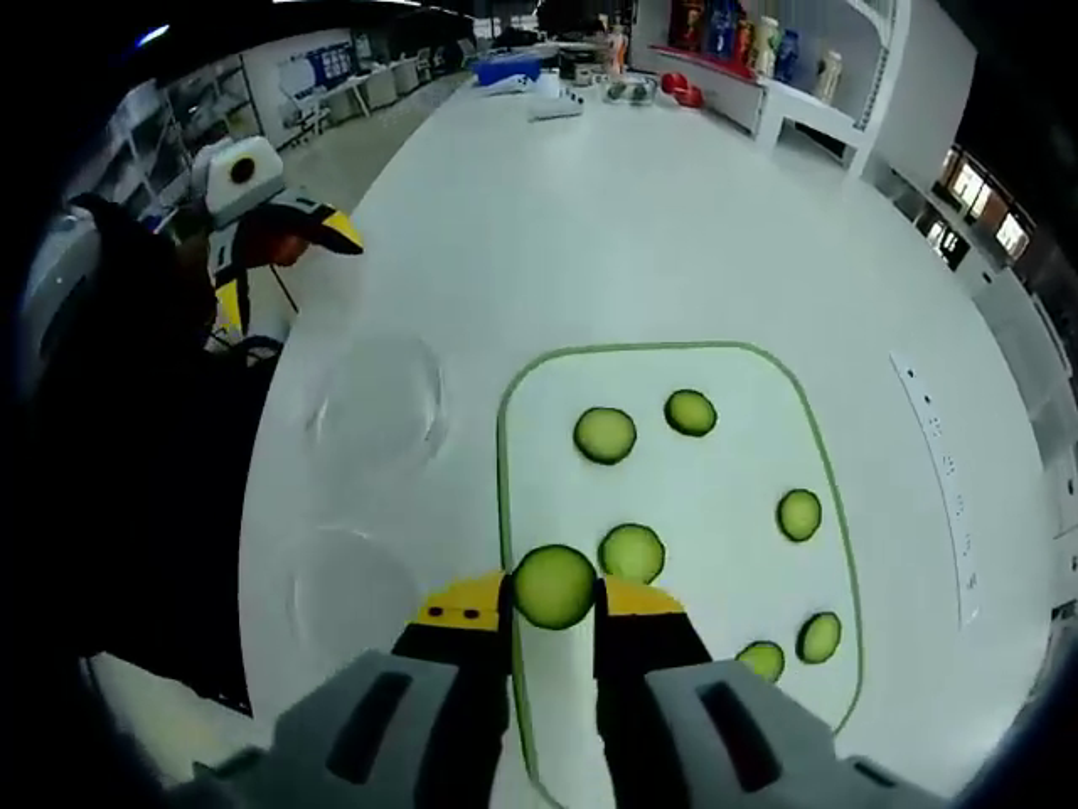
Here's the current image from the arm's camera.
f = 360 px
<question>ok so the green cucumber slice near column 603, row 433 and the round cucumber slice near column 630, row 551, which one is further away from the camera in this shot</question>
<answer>the green cucumber slice</answer>
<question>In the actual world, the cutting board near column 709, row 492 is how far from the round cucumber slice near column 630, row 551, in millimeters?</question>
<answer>56 mm</answer>
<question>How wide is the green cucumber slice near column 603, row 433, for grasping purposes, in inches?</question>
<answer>1.3 in</answer>
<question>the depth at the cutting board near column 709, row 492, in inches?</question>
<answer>7.1 in</answer>
